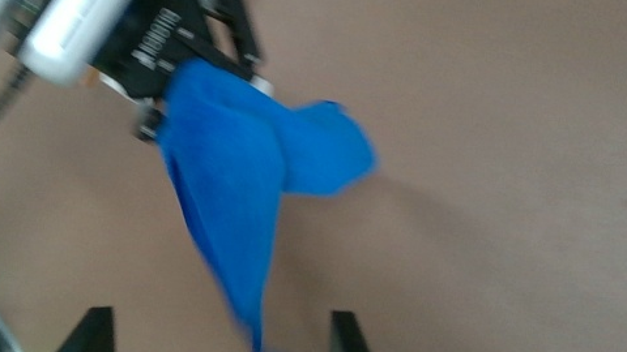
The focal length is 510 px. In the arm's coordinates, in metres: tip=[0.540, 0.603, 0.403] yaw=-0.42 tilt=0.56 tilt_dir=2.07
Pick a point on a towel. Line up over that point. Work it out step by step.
Towel: at (238, 149)
Spot straight below the gripper: (420, 276)
Offset right in the image ≈ -0.033 m
Offset up in the image ≈ 0.077 m
Image right, in the arm's axes = (cos(yaw), sin(yaw)) = (cos(-0.42), sin(-0.42)) = (0.913, -0.408)
Image up, in the arm's axes = (-sin(yaw), cos(yaw)) = (0.408, 0.913)
Move = offset right · image right + offset up · image up = -0.033 · (0.913, -0.408) + 0.077 · (0.408, 0.913) = (0.001, 0.084) m
Goal = tip + move = (0.540, 0.603) + (0.001, 0.084) = (0.541, 0.687) m
Distance to move = √(0.001² + 0.084²) = 0.084 m
Lined up already (within 0.02 m)? 0.084 ≥ 0.02, so no
